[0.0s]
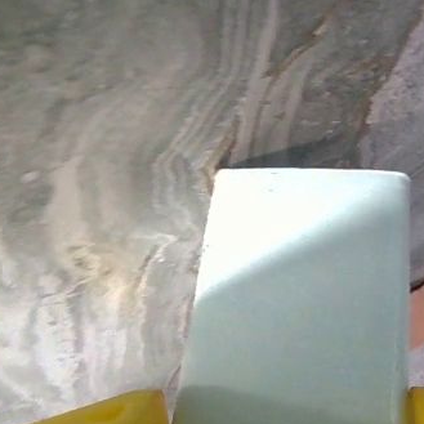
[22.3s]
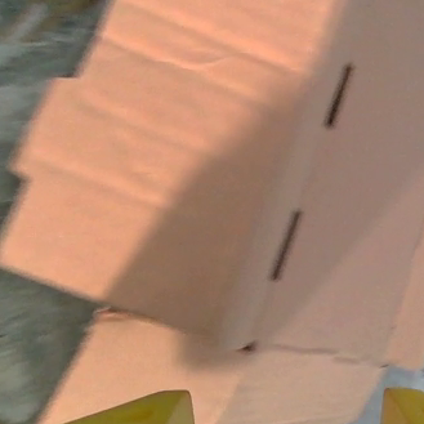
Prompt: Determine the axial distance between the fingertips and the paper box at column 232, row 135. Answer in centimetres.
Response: About 1.8 cm

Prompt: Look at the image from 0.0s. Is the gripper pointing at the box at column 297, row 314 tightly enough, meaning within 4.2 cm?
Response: Yes

